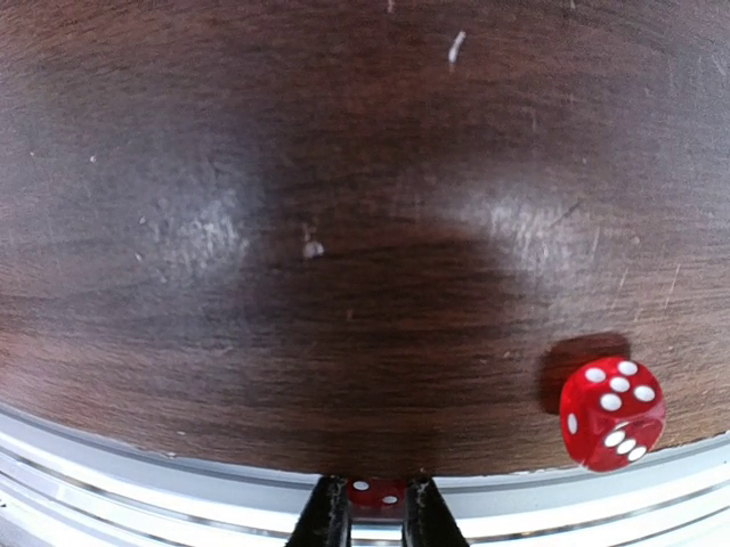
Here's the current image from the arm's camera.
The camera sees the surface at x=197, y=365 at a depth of 6.6 centimetres.
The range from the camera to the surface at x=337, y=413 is 7.0 centimetres.
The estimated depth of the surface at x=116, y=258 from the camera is 5.7 centimetres.
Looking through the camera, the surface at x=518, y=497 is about 8.5 centimetres away.
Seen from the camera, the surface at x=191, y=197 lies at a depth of 5.2 centimetres.
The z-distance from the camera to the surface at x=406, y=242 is 5.4 centimetres.
